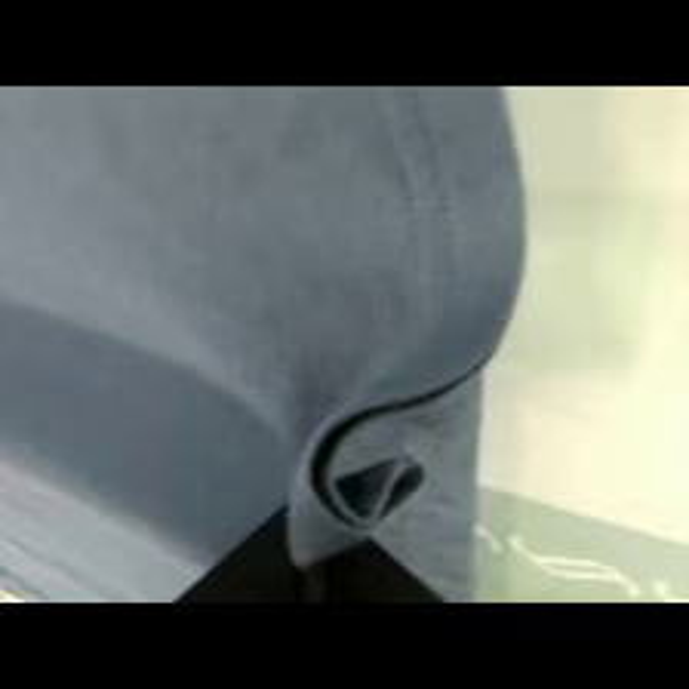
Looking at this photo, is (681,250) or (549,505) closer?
(681,250)

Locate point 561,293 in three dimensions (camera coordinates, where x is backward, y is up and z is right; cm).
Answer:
(-15.4, 1.9, 5.7)

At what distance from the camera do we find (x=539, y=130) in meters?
0.136

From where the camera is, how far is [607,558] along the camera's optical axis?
19.3 cm

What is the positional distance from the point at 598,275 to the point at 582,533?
79mm

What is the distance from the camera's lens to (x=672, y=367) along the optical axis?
5.93 inches

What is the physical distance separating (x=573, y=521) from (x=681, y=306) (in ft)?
0.237

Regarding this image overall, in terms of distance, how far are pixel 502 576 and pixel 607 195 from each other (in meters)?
0.126

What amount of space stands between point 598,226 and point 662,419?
4.9cm

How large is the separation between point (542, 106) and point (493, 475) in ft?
0.330

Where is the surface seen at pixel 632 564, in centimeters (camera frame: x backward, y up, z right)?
(-19.0, -4.9, 8.9)

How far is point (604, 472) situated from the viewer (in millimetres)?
176

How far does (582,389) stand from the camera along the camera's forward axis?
16.5 cm

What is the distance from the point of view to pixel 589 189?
0.137 metres

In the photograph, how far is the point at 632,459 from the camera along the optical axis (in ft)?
0.557

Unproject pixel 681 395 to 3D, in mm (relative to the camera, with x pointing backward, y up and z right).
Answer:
(-153, -3, 83)

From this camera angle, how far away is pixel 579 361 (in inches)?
6.35

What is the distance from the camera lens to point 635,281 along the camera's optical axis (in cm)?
14.4
